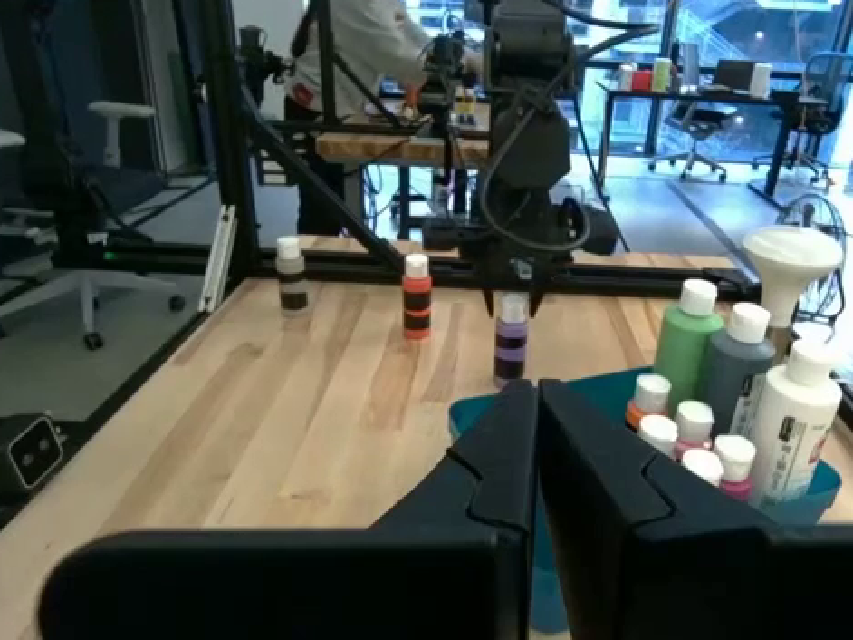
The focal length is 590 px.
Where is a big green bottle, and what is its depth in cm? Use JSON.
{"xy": [689, 325], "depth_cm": 47.9}
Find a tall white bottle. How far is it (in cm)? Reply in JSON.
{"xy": [794, 416], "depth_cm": 39.4}
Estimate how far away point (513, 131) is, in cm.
45.6
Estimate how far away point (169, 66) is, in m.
3.505
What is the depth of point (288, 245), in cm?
71.3
